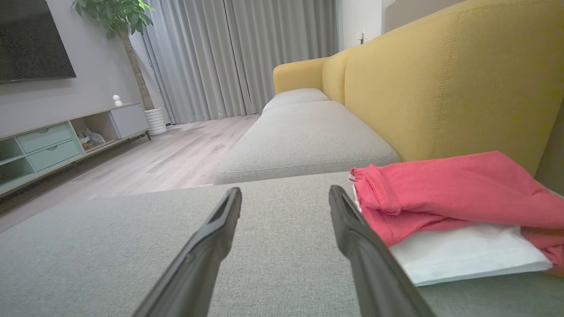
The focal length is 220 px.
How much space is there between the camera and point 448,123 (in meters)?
0.491

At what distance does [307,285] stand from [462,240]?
0.147m

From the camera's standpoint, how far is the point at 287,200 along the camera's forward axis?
0.352 meters

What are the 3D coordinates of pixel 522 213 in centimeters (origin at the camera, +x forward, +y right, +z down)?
(17.6, 20.6, 3.2)

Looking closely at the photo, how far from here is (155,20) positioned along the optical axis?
317.6 centimetres

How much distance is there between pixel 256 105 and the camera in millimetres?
3595

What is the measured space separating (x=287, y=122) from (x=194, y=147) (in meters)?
1.548

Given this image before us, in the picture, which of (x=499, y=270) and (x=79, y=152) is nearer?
(x=499, y=270)

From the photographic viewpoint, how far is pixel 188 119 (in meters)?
3.762

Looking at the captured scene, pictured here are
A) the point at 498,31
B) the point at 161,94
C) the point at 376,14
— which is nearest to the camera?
the point at 498,31

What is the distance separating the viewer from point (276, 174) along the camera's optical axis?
607 mm

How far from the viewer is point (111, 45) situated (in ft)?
8.930

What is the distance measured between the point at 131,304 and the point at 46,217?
0.419m

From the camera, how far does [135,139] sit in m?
3.020

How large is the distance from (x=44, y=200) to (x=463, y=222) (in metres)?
2.328

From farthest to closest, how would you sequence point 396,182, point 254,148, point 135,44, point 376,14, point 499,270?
point 135,44 > point 376,14 > point 254,148 > point 396,182 > point 499,270

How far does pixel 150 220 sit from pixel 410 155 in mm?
630

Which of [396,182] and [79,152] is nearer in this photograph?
[396,182]

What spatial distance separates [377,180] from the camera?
0.238m

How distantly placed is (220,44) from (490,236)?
3.861 meters

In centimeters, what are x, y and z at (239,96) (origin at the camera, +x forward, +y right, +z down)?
(355.1, -70.0, -131.2)

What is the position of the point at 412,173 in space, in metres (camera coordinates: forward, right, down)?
(0.240, 0.145, -0.003)
